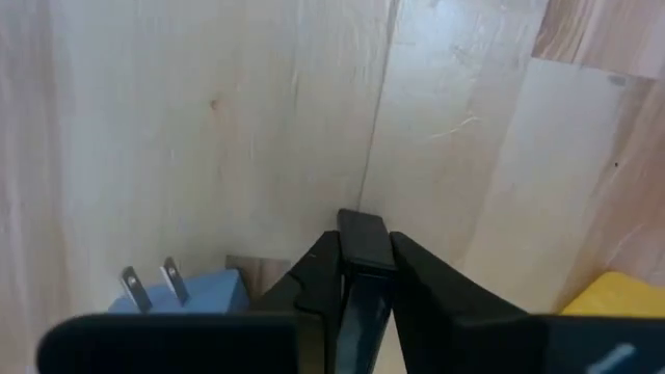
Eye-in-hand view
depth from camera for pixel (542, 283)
13.2 centimetres or so.

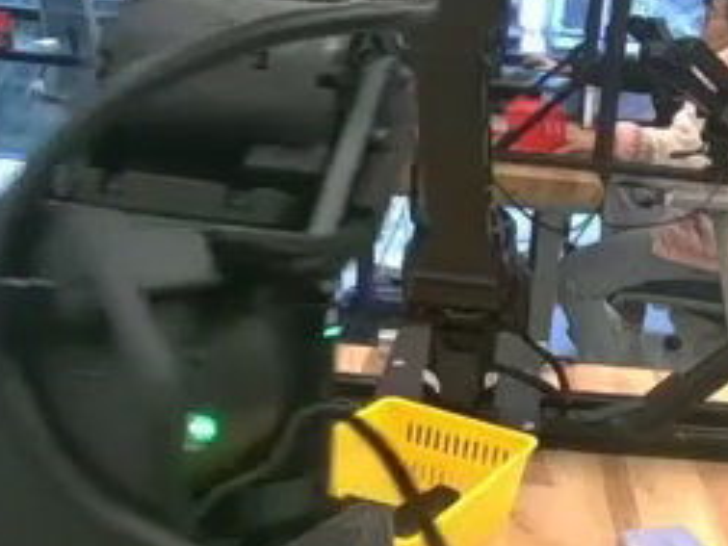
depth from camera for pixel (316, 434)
25.1 centimetres or so.

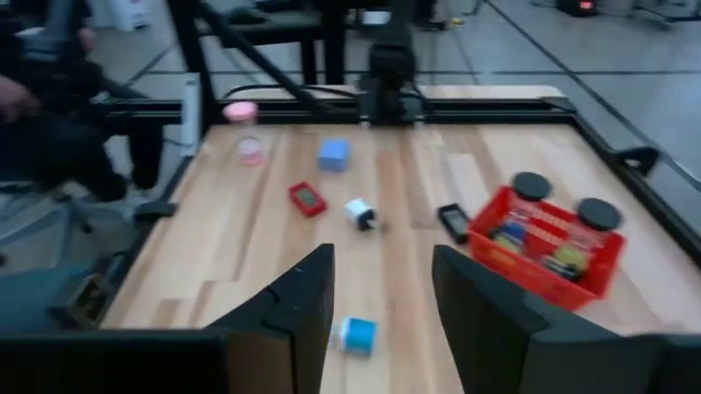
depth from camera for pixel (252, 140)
60.8 centimetres or so.

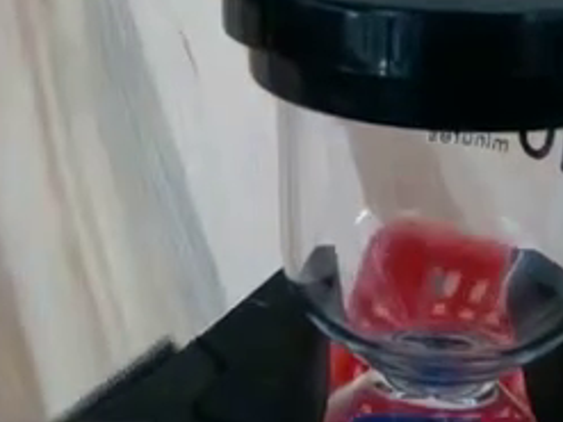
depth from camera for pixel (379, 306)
7.8 centimetres or so.

